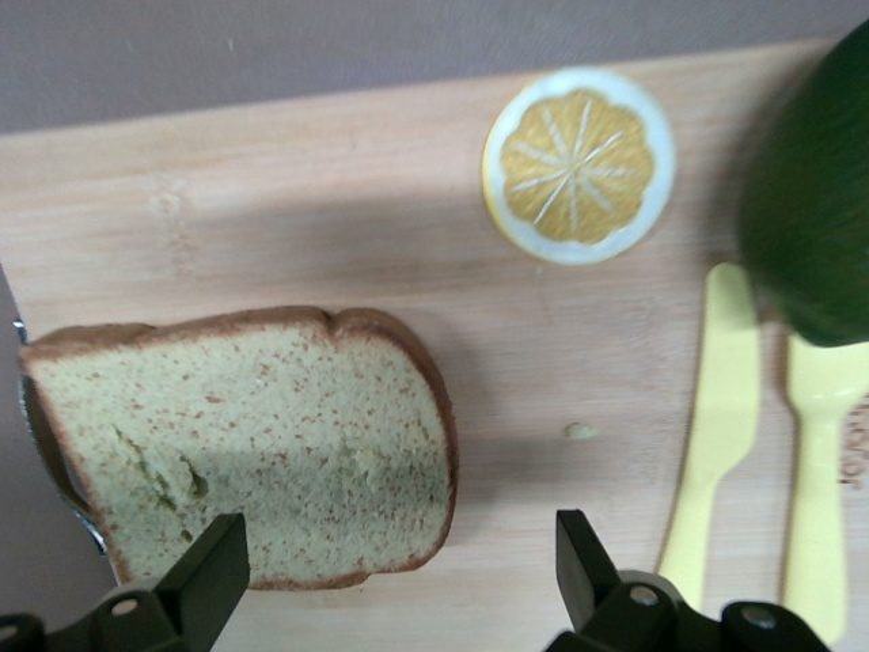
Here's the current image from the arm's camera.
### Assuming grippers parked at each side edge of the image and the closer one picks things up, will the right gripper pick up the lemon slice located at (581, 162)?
Yes

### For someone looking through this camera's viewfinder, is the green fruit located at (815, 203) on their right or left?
Right

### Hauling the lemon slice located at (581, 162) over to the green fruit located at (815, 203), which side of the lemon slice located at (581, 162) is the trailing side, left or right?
Left

